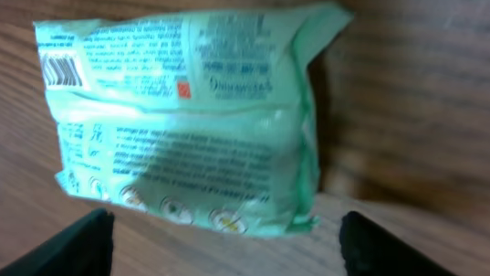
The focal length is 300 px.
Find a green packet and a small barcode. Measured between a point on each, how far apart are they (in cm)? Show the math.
Green packet: at (179, 91), depth ≈ 9.4 cm
Small barcode: at (59, 67), depth ≈ 11.2 cm
Gap across the image ≈ 5.0 cm
Depth gap = 11.2 - 9.4 = 1.8 cm
Straight-line distance = sqrt(gap across the image^2 + depth gap^2) = sqrt(5.0^2 + 1.8^2) = 5.3 cm
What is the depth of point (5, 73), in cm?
15.9
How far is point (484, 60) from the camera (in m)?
0.083
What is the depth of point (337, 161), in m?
0.106
